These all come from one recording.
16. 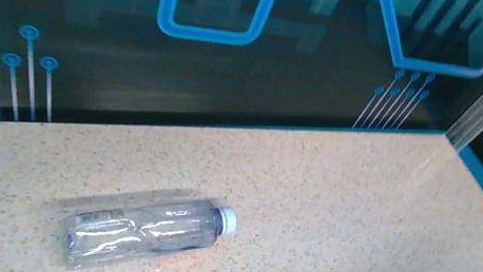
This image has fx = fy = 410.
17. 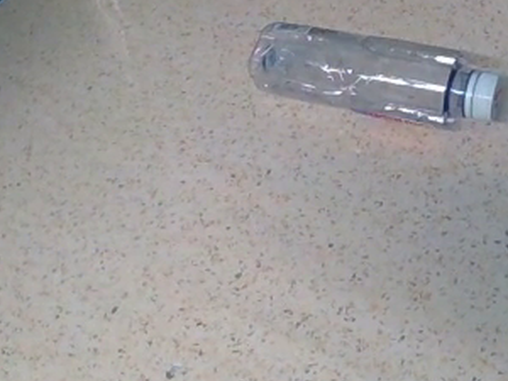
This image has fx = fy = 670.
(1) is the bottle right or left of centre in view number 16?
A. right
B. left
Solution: B
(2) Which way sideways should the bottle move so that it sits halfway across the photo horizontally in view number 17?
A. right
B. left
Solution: B
